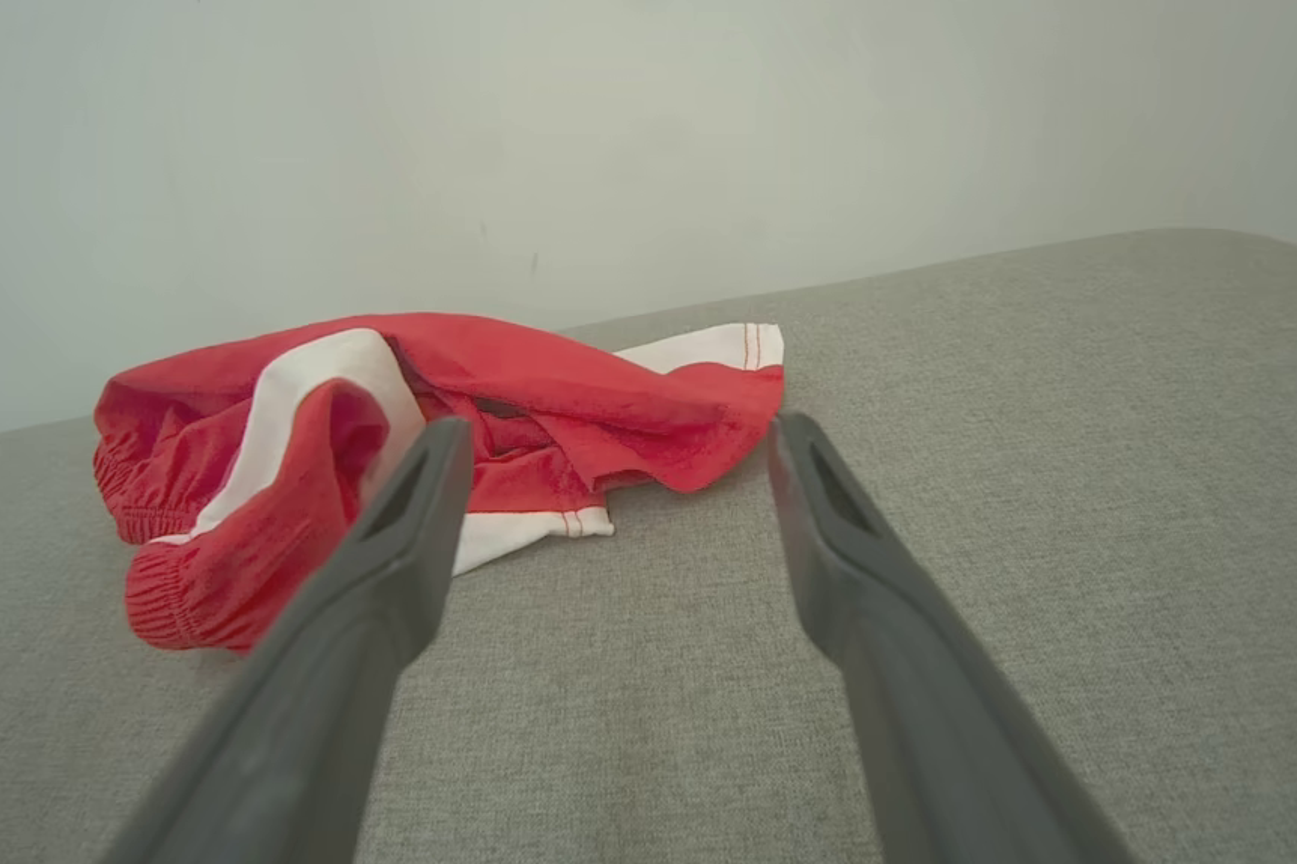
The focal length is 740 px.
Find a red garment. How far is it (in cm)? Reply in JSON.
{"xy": [261, 426], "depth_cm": 25.4}
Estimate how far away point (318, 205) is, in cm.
61.1
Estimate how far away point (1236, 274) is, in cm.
38.5
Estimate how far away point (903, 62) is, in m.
0.548
